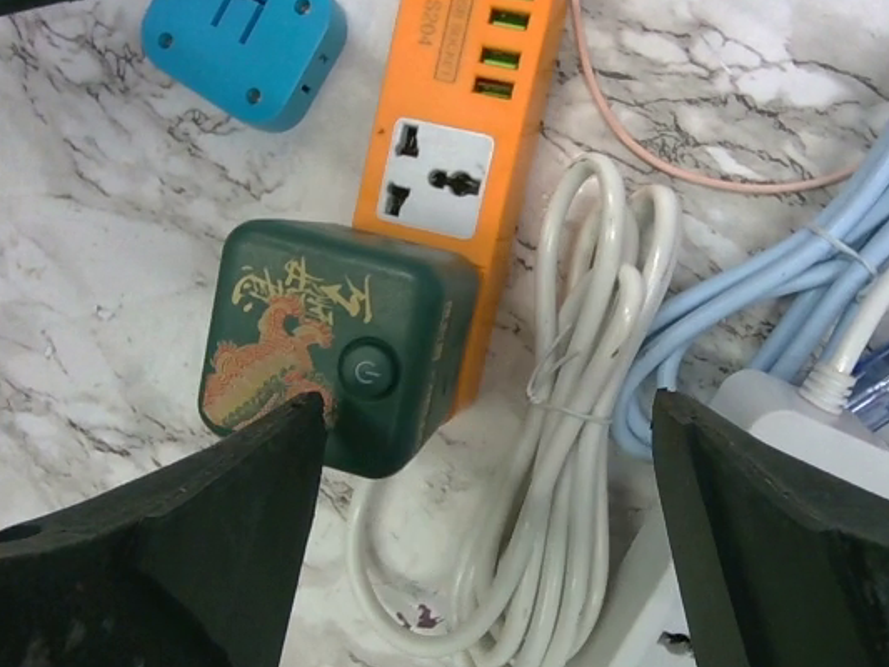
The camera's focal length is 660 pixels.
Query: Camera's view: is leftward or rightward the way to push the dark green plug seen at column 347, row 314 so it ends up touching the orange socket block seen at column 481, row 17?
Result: rightward
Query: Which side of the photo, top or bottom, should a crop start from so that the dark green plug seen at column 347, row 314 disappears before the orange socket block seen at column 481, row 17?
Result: bottom
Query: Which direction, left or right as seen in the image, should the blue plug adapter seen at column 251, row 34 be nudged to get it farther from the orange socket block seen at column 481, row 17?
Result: left
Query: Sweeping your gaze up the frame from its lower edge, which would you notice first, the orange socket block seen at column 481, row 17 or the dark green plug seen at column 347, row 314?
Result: the dark green plug
